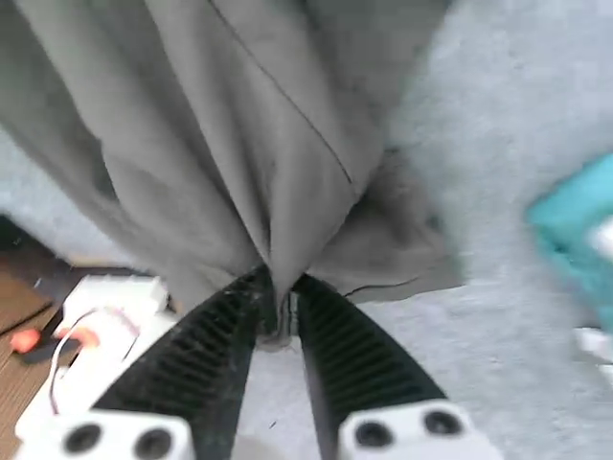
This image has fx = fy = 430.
Prompt: Distance of the point at (413, 276) from the lens?
Response: 17.8 cm

Prompt: Find the distance between the point at (93, 249) and the camera.
Response: 23.2 cm

Prompt: Who is nearer to the camera, the point at (528, 196) or the point at (14, 248)?
Response: the point at (528, 196)

Prompt: Estimate how far from the lens the point at (413, 227) is.
Response: 16.9 cm

Prompt: Checking: how far is the point at (14, 248) from the point at (93, 249)?
Response: 4.7 cm

